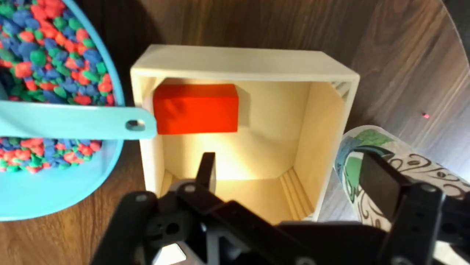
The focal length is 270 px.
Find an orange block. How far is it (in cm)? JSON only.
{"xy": [195, 108], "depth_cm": 18.5}
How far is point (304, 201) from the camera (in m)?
0.232
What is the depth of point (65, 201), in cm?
17.8
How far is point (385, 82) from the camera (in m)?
0.233
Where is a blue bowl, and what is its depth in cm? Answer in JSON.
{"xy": [38, 194], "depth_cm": 18.9}
